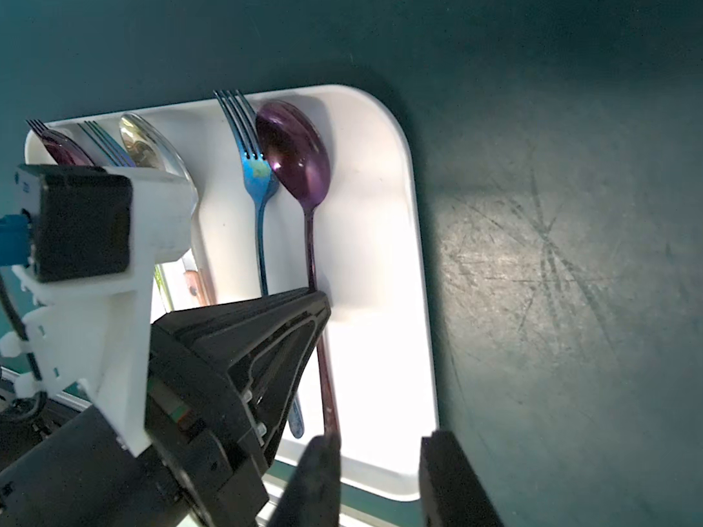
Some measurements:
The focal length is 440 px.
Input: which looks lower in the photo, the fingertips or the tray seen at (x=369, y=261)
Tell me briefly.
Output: In the photo, the fingertips appear lower than the tray seen at (x=369, y=261).
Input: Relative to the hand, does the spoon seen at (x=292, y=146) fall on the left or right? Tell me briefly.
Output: Going by the photo, left.
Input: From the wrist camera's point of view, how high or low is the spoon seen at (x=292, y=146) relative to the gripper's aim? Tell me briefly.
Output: Should be 2.8 cm up.
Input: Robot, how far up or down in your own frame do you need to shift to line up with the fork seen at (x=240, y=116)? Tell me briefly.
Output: About 3.6 cm up.
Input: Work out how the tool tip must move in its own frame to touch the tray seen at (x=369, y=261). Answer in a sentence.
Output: Go 0.6 cm to the left, 2.7 cm down and 13.1 cm forward.
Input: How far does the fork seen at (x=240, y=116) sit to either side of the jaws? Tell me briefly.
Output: It's 7.2 cm to the left.
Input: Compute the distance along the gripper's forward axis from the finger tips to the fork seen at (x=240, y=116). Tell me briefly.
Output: 16.0 cm along the approach axis.
